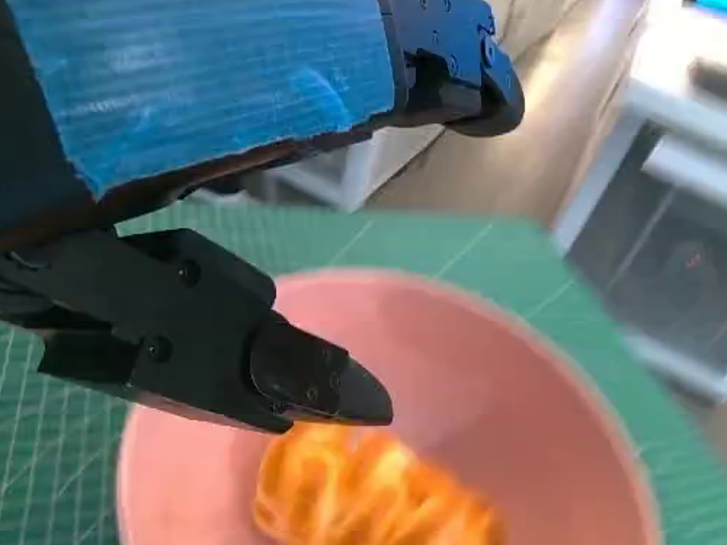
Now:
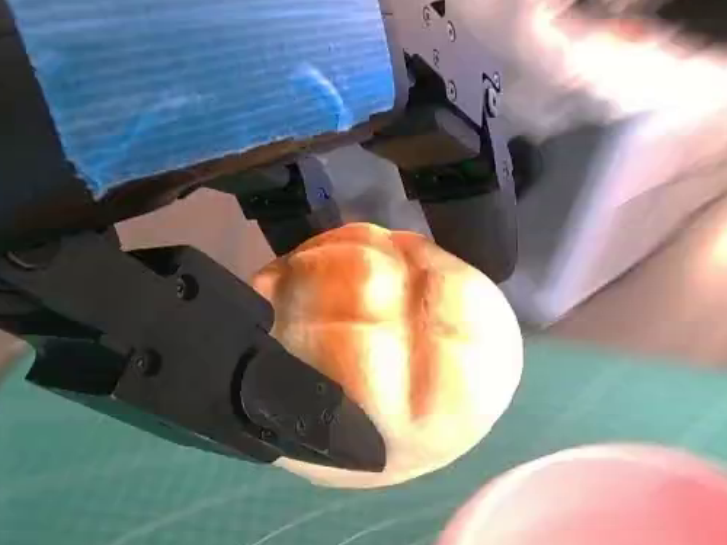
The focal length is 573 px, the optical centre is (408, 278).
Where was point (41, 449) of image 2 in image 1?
out of view
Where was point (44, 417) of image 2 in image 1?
out of view
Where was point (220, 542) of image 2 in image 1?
out of view
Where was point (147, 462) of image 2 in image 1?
out of view
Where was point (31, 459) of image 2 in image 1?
out of view
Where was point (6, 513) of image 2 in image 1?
out of view
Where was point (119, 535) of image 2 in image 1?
out of view
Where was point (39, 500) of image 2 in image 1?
out of view
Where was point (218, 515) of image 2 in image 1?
out of view
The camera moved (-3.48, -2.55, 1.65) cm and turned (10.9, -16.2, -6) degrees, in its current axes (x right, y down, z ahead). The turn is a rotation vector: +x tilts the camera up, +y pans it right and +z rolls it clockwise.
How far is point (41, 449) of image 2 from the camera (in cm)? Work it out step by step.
In image 1: out of view, so can't triangulate
Estimated depth ≈ 29.6 cm
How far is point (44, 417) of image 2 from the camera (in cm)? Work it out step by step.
In image 1: out of view, so can't triangulate
Estimated depth ≈ 31.1 cm
